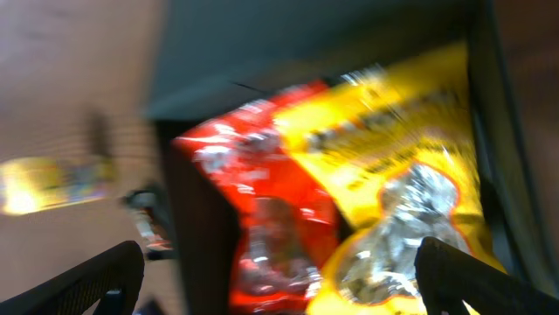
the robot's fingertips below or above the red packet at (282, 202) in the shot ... Below
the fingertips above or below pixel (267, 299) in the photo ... Above
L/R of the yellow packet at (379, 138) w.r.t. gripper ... Right
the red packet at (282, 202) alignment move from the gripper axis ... Right by 0.3 centimeters / down by 3.7 centimeters
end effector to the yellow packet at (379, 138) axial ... 7.8 centimeters
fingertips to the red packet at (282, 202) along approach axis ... 8.9 centimeters
